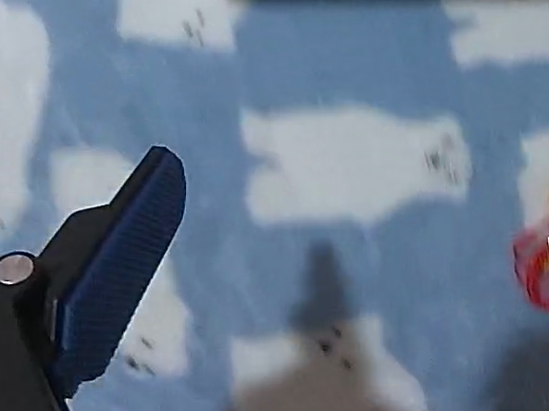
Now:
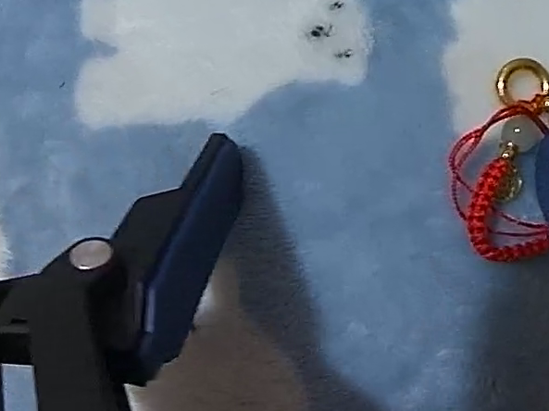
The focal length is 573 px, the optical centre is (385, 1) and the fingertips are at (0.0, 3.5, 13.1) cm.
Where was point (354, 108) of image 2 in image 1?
[459, 214]
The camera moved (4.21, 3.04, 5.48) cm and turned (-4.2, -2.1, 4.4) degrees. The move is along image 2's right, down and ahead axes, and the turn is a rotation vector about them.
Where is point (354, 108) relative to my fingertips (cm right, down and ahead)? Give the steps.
Match in image 1: (459, 214)
Lens distortion: noticeable, but triangulation still works here
Without the rotation = (459, 214) rotated by (4.2, 2.1, -4.4) degrees = (493, 162)
Disparity in x = 493 - 354 = 139 px
Pixels from centre = 493 - 385 = 108 px
Depth = (focal length × move right - pixels from centre × move ahead) / disparity = (573 × 4.21 - 108 × 5.48) / 139 = (2412.33 - 591.84) / 139 = 1820.49 / 139 = 13.1 cm
Right of the camera = (x - centre x) × depth / focal length = (354 - 385) × 13.1 / 573 = -0.7 cm
Down from the camera = (y - centre y) × depth / focal length = (108 - 1) × 13.1 / 573 = 2.4 cm
From the fingertips = (right, down, depth) - fingertips = (-0.7, 2.4, 13.1) - (0.0, 3.5, 13.1) = (-0.7, -1.1, 0.0) cm
Between the fingers? yes
